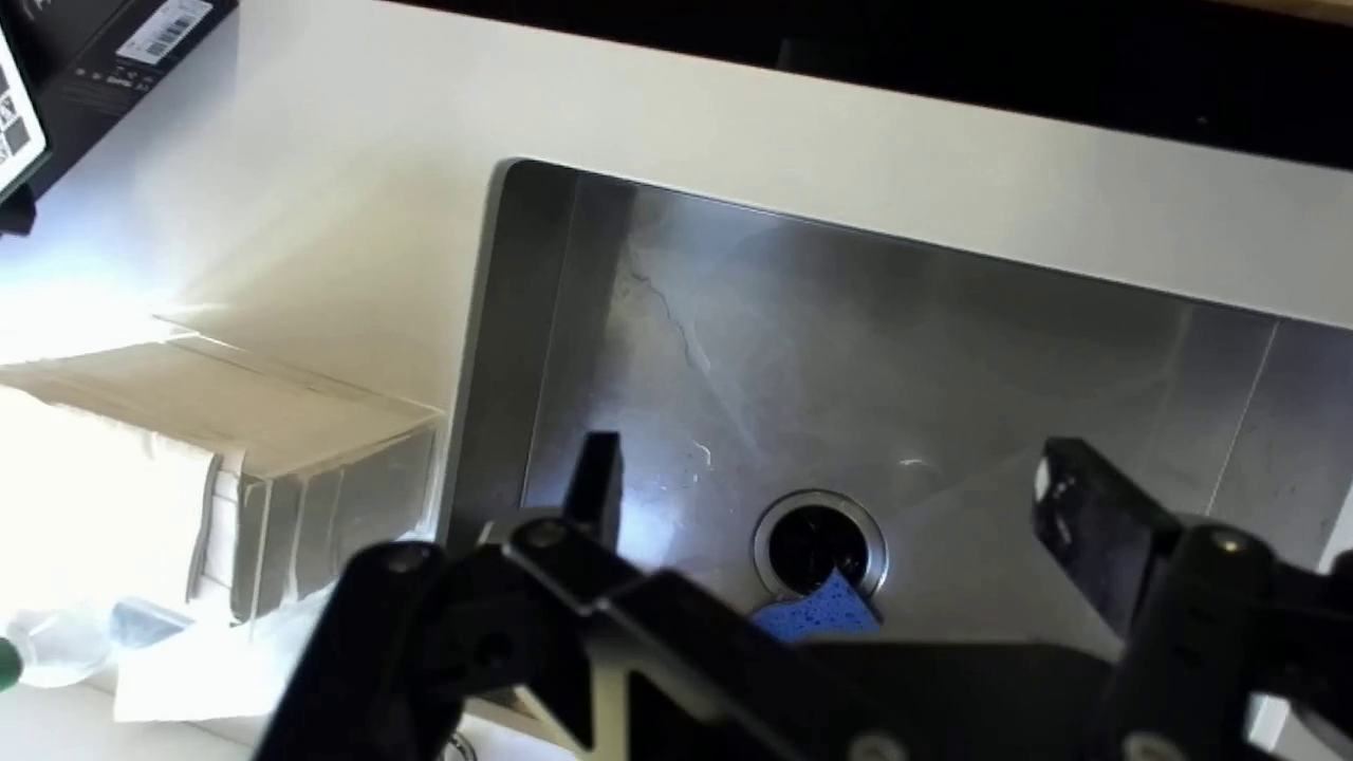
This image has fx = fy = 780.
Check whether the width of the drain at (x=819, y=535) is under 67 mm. No.
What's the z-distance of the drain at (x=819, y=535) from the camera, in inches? 27.4 in.
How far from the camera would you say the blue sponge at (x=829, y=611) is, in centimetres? 69.0 cm.
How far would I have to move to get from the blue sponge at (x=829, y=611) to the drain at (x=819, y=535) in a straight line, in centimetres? 6.7 cm.
